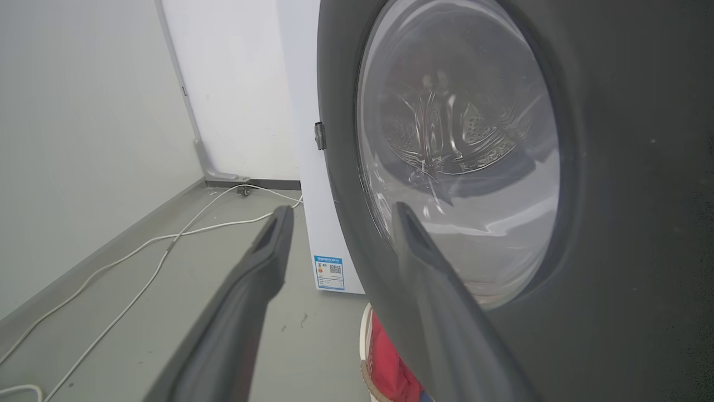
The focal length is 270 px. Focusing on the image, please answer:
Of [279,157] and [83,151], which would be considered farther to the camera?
[279,157]

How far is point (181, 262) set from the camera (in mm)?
879

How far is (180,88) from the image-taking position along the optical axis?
42.85 inches

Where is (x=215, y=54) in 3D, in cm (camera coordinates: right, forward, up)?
(-52.9, 102.1, 52.7)

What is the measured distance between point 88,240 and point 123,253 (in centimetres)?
15.4

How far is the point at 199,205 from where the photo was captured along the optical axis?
3.894 feet

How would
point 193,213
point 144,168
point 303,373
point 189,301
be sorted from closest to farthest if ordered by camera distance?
point 303,373, point 189,301, point 144,168, point 193,213

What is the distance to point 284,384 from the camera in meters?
0.539

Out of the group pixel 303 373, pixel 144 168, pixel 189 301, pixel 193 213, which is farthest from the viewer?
pixel 193 213

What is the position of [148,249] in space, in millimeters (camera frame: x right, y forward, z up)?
(-725, 941, -201)

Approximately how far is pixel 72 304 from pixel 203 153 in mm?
716

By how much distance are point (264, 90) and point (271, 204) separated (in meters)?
0.464

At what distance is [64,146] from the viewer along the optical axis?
0.711 m

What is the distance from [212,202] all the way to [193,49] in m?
0.619

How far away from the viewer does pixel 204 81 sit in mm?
1084

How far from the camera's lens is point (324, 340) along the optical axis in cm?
61.8

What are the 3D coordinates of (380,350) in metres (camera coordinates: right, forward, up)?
(0.043, 0.452, -0.264)

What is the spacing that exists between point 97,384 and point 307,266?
531 millimetres

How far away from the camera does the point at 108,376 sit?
56.4 centimetres

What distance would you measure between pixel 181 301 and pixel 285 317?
31.3 centimetres

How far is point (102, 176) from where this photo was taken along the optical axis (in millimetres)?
819

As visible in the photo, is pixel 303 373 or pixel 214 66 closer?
pixel 303 373

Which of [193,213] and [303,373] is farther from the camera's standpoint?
[193,213]
